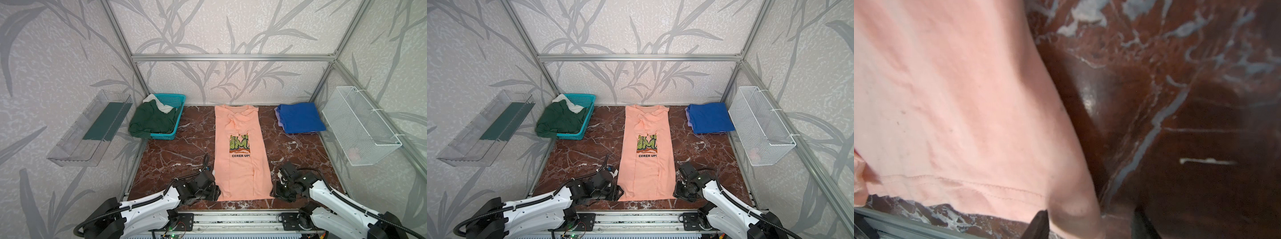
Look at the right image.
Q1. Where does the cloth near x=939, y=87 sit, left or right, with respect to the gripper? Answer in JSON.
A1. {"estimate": "left"}

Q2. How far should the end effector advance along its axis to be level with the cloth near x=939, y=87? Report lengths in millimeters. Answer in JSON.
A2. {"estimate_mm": 21}

